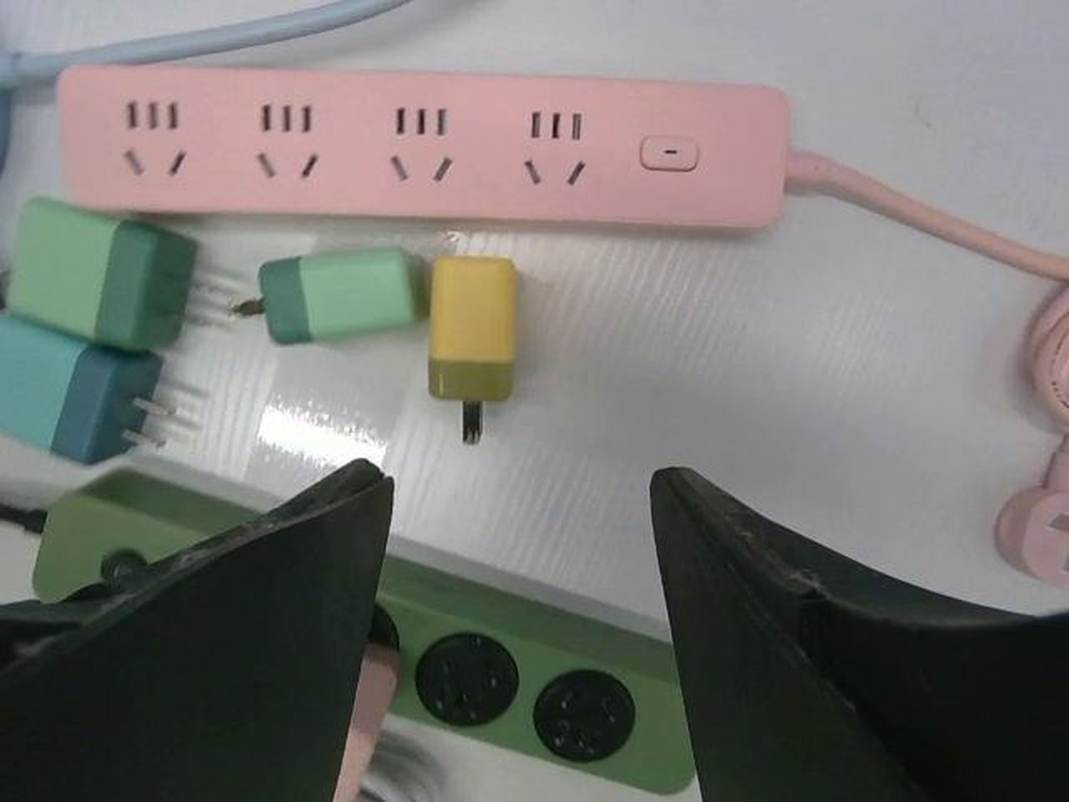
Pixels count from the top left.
* **the pink power strip at column 157, row 137 depth:** 20 centimeters
* **the pink power strip at column 157, row 137 longest visible dimension:** 23 centimeters
* **the pink power strip at column 157, row 137 grasp width:** 4 centimeters
* **the yellow plug physical width:** 3 centimeters
* **the yellow plug depth:** 20 centimeters
